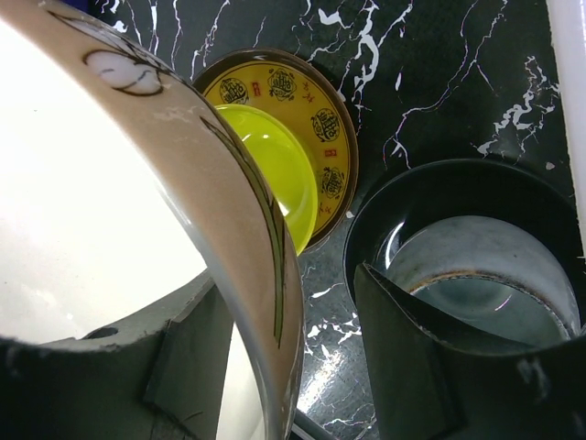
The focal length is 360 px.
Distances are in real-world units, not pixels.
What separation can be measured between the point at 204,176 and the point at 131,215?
8.3cm

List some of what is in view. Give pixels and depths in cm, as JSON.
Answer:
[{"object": "black saucer", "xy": [412, 197], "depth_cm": 22.9}]

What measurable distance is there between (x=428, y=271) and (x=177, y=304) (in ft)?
0.381

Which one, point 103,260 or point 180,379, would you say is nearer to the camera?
point 180,379

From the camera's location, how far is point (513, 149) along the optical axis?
0.695ft

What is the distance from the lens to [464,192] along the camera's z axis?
0.706ft

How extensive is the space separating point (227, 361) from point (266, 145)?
159 mm

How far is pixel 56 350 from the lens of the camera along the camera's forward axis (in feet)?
0.133

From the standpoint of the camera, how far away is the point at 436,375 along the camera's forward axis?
6.1 cm

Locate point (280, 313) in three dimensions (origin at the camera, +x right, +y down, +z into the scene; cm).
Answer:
(-0.4, 2.0, 7.9)

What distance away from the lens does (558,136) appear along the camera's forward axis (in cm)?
20.1

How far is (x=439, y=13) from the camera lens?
207 mm

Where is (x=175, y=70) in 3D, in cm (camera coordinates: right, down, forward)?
(-9.8, -12.4, 28.7)

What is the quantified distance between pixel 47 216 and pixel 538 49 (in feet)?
0.848

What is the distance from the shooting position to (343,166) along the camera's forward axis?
0.246 m

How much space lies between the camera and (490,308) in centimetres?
23.2

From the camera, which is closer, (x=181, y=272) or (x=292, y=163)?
(x=181, y=272)

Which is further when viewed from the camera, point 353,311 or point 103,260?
point 353,311
